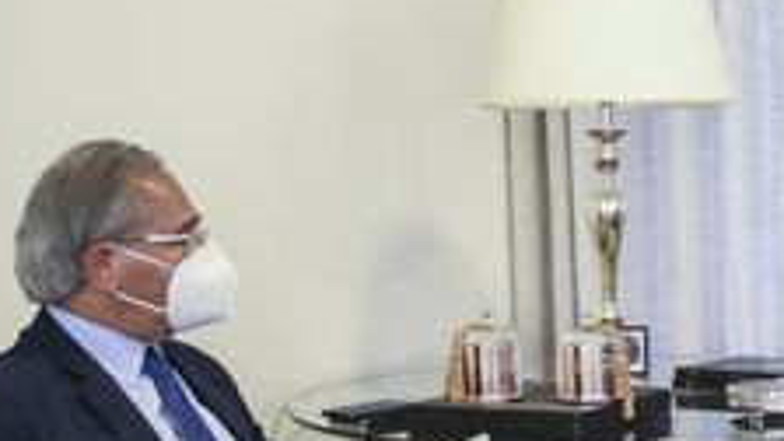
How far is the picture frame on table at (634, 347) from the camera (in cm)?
390.4
